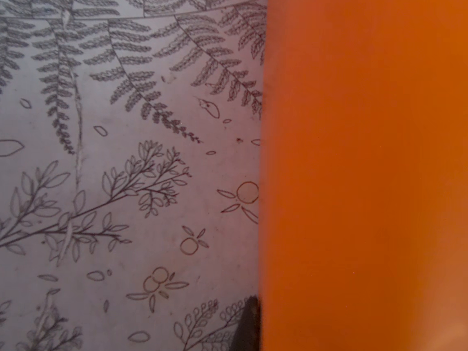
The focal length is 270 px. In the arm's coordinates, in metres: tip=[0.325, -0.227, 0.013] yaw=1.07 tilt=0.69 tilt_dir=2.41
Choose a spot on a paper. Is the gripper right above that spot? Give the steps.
Paper: pixel (76, 16)
Going straight down, the gripper lands at: (262, 308)
Offset right in the image: about -0.072 m
Offset up in the image: about 0.101 m
Image right, in the arm's axes = (cos(yaw), sin(yaw)) = (cos(1.07), sin(1.07)) = (0.480, 0.877)
Image up, in the arm's axes = (-sin(yaw), cos(yaw)) = (-0.877, 0.480)
Move = offset right * image right + offset up * image up = -0.072 * (0.480, 0.877) + 0.101 * (-0.877, 0.480) = (-0.123, -0.015) m
Goal = tip + move = (0.325, -0.227) + (-0.123, -0.015) = (0.202, -0.242) m
Distance to move = sqrt((-0.123)^2 + (-0.015)^2) = 0.124 m
Lined up (within 0.02 m)? 0.124 >= 0.02, so no
